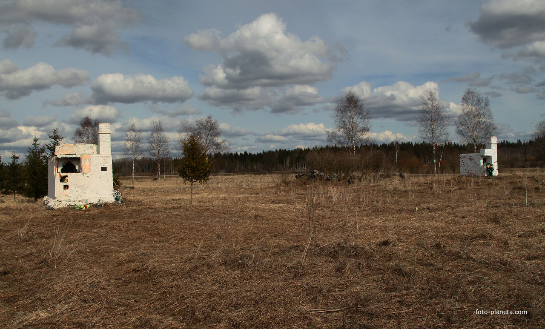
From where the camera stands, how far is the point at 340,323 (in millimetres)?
3402

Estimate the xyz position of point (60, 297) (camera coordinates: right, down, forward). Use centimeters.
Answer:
(-286, 180, 417)

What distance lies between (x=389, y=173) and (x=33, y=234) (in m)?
22.5

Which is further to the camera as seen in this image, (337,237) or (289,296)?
(337,237)

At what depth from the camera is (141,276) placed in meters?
5.07

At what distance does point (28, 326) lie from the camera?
3.51 metres

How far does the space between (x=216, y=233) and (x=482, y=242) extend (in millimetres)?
6104

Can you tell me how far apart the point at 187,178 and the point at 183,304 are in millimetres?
10832

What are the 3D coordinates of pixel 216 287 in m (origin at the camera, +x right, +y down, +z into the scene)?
(-0.81, 1.76, 4.42)

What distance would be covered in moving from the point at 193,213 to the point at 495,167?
23.4m

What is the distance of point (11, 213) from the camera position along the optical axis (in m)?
12.1

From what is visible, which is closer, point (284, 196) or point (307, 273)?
point (307, 273)

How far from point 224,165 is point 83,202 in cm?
6507

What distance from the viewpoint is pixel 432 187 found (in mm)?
17516

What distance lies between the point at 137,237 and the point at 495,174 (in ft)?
82.6

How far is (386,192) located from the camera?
1521 centimetres

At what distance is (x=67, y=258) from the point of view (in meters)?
5.82

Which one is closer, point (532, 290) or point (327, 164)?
point (532, 290)

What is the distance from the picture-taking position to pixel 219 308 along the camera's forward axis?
150 inches

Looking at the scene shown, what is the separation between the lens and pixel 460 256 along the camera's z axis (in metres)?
5.32

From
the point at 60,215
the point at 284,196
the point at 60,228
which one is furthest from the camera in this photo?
the point at 284,196

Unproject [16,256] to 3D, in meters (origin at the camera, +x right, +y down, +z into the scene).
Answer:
(-5.23, 1.89, 6.32)

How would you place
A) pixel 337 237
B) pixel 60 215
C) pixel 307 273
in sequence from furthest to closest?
pixel 60 215 → pixel 337 237 → pixel 307 273
